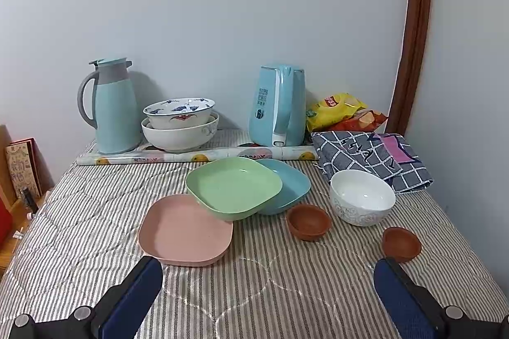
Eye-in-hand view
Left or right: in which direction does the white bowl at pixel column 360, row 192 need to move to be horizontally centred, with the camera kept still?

left

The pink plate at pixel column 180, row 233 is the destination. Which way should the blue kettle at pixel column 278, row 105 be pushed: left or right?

left

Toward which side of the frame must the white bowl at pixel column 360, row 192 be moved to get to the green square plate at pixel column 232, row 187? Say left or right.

left

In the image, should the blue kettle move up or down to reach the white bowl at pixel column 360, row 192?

down

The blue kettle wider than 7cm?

yes

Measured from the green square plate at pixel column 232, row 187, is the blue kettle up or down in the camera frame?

up

